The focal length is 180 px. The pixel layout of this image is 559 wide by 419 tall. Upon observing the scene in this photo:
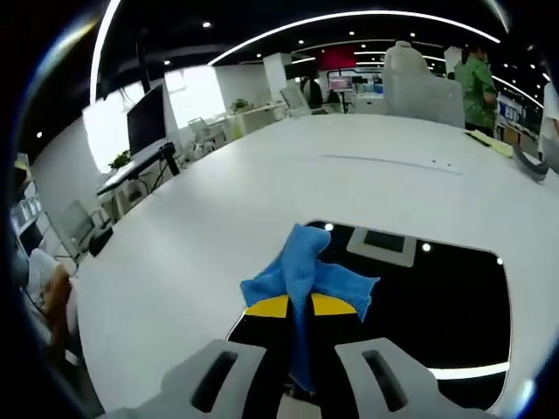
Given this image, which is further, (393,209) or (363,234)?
(393,209)

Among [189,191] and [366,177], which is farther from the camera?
[189,191]

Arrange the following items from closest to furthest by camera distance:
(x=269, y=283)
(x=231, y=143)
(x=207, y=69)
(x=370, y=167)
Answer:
(x=269, y=283), (x=370, y=167), (x=231, y=143), (x=207, y=69)

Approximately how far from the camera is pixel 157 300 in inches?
5.80

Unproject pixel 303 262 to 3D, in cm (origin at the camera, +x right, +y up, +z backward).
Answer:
(0.8, -3.2, -12.2)

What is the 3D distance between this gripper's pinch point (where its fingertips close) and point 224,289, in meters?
0.079

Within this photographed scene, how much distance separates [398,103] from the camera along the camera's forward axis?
2.220ft

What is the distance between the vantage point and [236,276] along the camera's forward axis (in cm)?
16.4

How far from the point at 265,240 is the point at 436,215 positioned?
0.203 meters

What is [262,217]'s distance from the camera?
0.232 metres

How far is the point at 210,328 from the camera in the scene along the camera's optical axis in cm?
12.2

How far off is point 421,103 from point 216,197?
38.54 inches

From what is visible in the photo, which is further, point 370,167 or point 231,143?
point 231,143

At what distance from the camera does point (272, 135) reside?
24.84 inches

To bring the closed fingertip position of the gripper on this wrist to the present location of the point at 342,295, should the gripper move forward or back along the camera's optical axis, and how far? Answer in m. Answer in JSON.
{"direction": "back", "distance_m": 0.018}

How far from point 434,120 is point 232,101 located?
5502 millimetres

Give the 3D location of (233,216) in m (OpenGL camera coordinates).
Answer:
(-0.081, -0.003, -0.247)

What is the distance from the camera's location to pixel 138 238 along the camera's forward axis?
256mm

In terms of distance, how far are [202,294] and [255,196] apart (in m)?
0.168

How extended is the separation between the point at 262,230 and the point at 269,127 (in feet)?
2.375

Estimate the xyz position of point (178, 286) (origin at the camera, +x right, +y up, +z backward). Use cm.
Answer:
(-12.3, -7.8, -16.1)

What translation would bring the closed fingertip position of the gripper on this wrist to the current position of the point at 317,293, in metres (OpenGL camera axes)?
(0.005, 0.006, 0.021)

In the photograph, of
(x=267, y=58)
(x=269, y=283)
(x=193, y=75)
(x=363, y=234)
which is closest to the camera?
(x=269, y=283)

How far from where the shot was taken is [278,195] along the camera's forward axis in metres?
0.269

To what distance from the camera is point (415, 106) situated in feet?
2.097

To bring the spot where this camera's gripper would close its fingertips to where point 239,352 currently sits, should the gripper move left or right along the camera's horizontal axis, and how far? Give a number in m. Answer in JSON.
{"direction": "left", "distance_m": 0.030}

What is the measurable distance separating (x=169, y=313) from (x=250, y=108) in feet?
13.854
